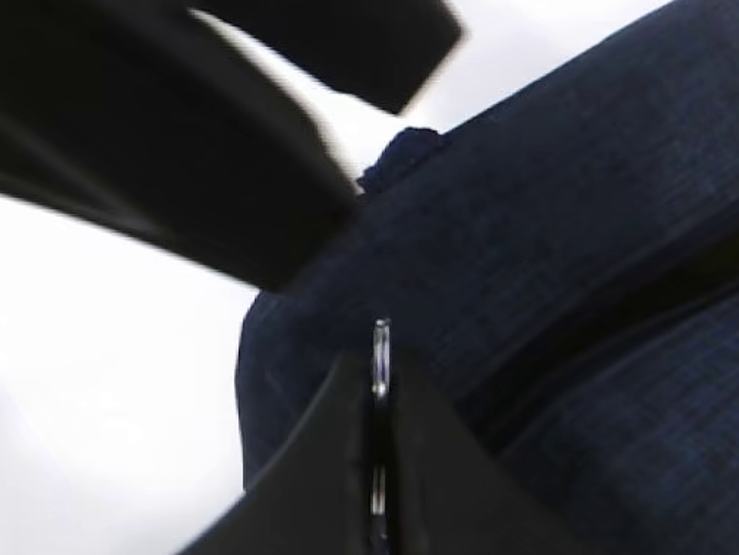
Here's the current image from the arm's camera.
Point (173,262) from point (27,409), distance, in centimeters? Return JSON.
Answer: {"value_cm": 9.5}
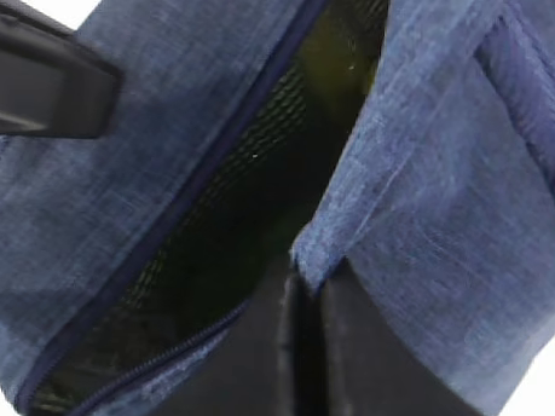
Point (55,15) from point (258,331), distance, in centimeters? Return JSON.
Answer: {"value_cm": 43.2}
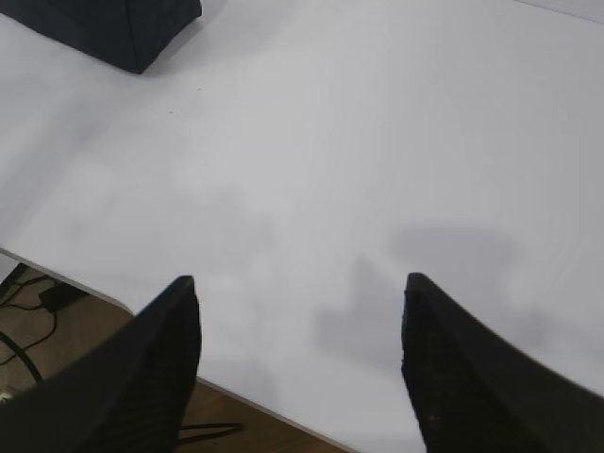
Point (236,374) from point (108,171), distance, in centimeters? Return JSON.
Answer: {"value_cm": 21.3}
